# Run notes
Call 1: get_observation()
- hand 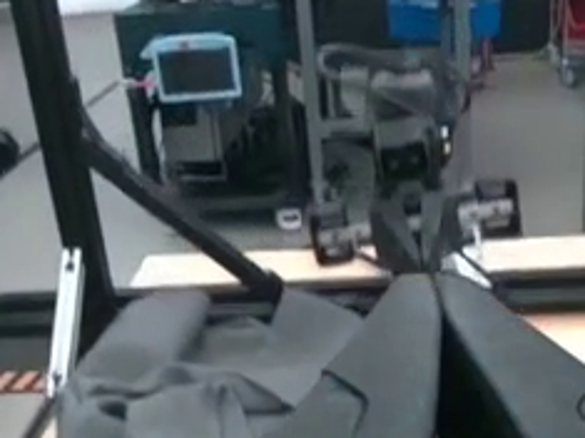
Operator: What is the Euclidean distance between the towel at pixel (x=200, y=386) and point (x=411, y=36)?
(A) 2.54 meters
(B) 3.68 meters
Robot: B
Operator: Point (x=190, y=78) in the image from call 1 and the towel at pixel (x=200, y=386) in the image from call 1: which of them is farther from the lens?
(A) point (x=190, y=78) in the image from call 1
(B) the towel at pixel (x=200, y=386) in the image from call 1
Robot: A
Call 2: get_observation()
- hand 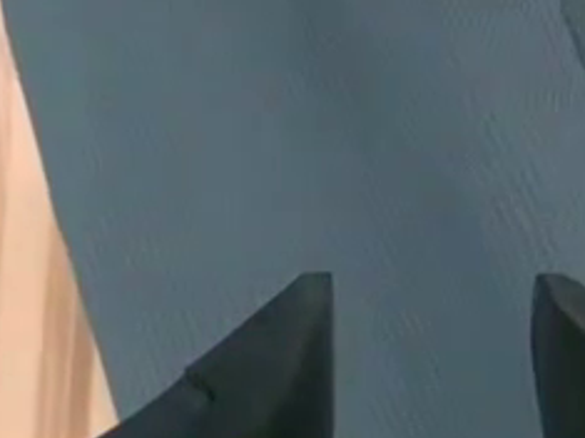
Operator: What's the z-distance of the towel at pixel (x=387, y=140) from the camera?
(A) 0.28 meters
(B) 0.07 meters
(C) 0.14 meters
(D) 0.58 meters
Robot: A
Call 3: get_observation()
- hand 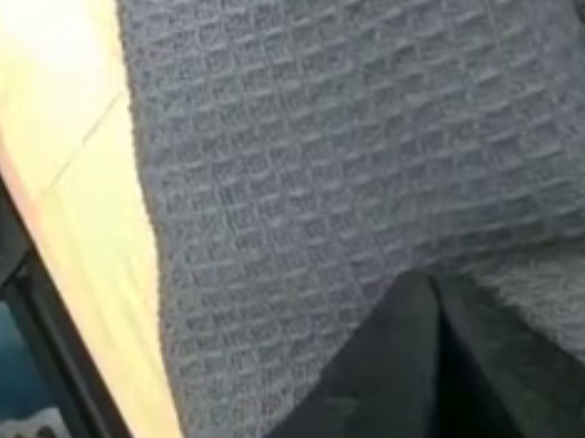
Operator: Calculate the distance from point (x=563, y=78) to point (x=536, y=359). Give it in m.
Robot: 0.04 meters
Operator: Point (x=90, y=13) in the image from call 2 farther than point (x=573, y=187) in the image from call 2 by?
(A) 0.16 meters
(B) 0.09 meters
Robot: B
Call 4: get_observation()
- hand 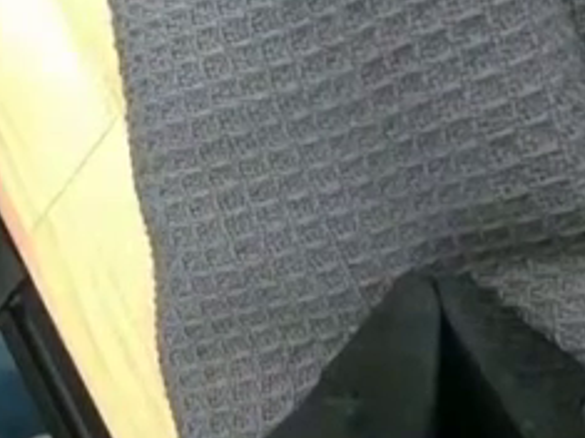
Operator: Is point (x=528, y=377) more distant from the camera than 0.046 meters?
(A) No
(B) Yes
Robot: B
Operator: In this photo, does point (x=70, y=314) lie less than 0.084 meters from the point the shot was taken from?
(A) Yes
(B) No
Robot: B
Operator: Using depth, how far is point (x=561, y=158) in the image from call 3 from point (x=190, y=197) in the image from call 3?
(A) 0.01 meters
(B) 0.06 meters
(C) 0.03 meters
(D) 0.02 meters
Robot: B
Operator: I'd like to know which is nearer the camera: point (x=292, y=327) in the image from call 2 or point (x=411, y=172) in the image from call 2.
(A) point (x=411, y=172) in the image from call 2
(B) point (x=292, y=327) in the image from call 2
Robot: B
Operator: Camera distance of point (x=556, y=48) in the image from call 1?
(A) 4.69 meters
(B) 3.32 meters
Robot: A
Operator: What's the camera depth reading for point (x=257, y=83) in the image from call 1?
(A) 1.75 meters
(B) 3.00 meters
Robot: B
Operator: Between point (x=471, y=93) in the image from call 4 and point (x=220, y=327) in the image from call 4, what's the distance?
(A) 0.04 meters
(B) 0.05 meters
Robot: B
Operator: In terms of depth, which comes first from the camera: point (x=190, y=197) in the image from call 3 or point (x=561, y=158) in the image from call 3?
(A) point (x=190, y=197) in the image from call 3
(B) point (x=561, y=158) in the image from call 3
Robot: B
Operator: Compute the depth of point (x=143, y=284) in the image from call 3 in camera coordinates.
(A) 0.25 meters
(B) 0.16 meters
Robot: B
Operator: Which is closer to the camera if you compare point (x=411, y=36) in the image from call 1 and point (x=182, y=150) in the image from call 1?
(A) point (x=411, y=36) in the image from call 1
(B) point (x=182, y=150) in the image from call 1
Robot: B
